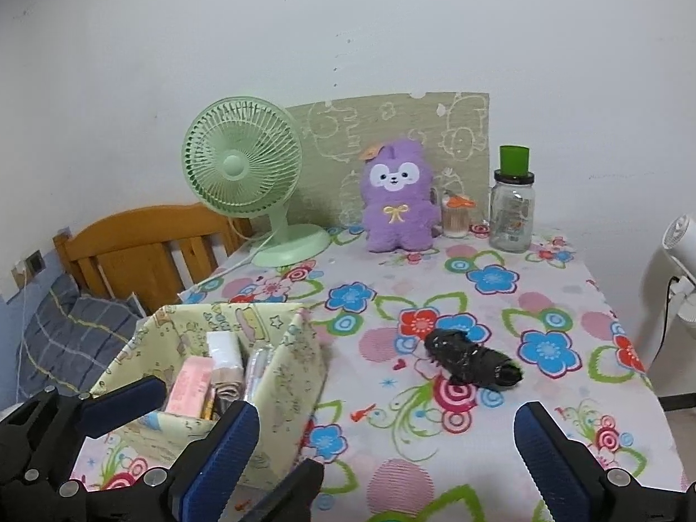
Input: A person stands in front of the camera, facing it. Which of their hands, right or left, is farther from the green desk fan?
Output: Left.
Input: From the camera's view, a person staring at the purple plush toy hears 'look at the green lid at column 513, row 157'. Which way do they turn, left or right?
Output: Right.
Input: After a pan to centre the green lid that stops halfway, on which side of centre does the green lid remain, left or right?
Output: Right.
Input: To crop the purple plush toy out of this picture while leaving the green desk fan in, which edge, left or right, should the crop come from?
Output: Right.
